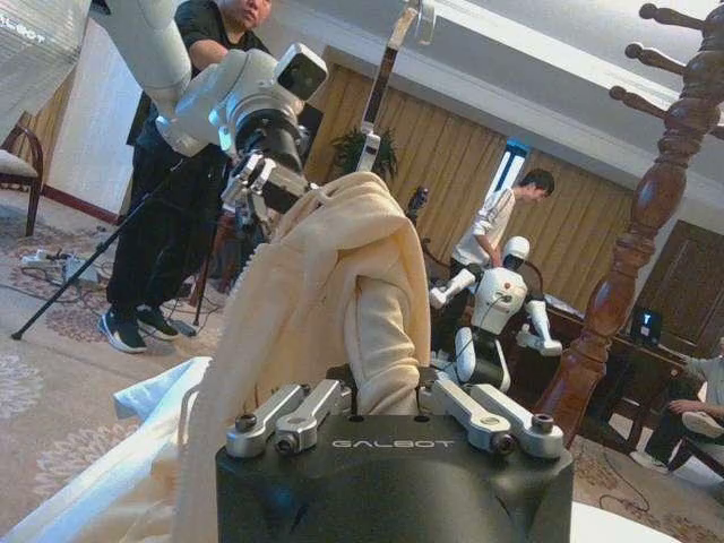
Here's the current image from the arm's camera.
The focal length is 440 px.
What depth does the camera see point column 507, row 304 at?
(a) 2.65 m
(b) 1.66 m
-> (a) 2.65 m
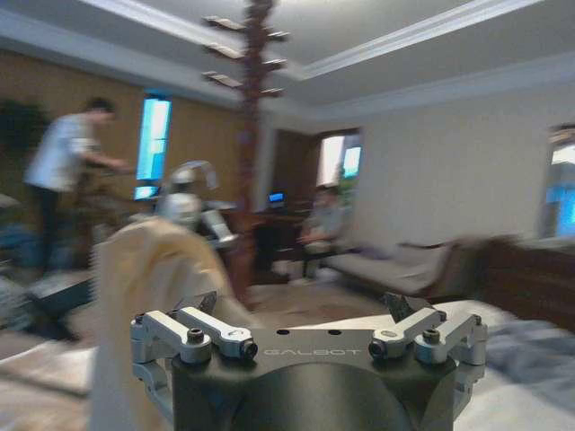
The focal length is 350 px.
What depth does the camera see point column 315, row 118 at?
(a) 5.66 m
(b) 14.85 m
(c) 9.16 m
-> (a) 5.66 m
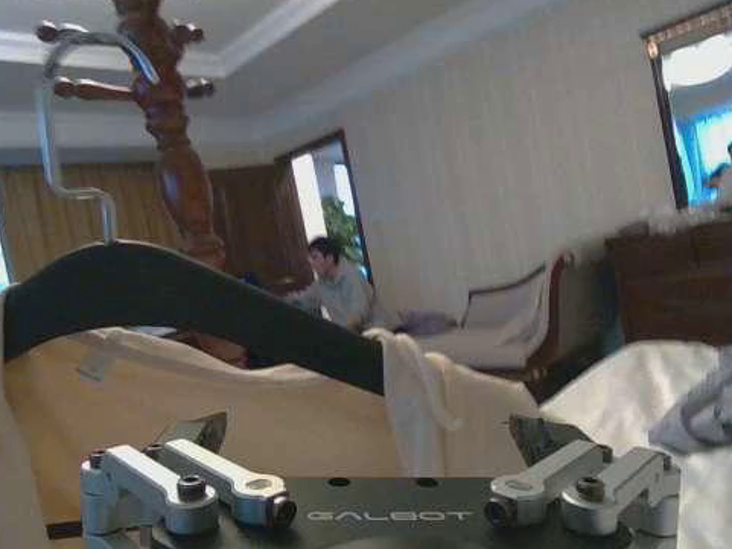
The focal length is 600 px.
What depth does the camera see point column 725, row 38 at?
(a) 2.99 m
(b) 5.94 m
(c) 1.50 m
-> (a) 2.99 m
